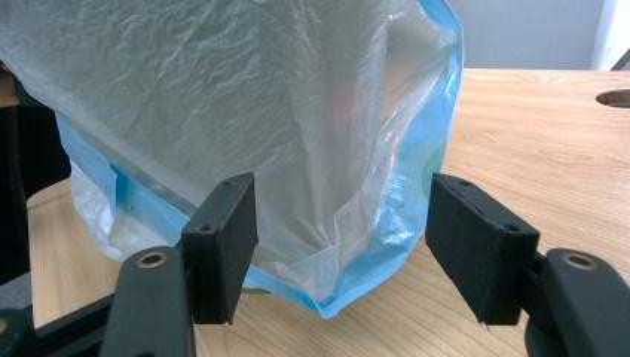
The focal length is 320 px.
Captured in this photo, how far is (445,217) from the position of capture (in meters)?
0.09

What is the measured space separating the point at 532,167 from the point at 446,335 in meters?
0.17

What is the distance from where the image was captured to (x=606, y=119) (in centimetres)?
29.9

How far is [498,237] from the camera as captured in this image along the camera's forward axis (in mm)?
70

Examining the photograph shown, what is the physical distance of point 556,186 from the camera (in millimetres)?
239

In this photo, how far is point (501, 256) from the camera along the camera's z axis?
0.07 meters

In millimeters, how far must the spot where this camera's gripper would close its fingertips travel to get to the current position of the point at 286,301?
119

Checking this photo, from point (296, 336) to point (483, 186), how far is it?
7.21 inches

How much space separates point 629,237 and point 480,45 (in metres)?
1.74

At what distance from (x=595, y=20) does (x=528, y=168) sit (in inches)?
61.57

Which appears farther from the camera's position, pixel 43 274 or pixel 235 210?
pixel 43 274

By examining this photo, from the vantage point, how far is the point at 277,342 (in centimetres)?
18.1

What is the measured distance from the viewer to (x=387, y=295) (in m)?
0.19

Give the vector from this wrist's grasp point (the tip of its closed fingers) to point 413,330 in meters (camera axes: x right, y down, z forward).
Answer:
(0.044, 0.074, 0.058)

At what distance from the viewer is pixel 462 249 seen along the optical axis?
0.08m

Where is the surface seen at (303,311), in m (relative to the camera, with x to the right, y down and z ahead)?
(-0.006, 0.081, 0.194)

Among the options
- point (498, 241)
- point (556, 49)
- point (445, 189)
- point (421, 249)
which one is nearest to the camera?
point (498, 241)

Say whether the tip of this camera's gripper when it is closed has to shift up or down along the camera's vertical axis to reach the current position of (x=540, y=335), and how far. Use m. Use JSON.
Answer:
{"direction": "down", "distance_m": 0.025}

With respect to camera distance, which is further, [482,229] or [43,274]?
[43,274]

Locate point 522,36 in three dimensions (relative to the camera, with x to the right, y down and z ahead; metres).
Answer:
(0.971, -0.661, 1.497)

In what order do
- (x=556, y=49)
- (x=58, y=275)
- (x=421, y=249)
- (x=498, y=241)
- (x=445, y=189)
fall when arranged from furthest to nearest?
(x=556, y=49)
(x=58, y=275)
(x=421, y=249)
(x=445, y=189)
(x=498, y=241)

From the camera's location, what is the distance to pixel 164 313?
0.05 m

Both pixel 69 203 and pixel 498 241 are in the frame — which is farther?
pixel 69 203

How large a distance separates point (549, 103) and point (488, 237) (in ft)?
1.20

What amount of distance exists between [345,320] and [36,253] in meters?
0.33

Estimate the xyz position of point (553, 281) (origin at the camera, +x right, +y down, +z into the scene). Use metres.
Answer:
(0.045, 0.019, 0.060)

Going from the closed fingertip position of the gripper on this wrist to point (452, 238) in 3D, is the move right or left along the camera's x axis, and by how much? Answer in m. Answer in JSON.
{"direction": "right", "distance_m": 0.029}
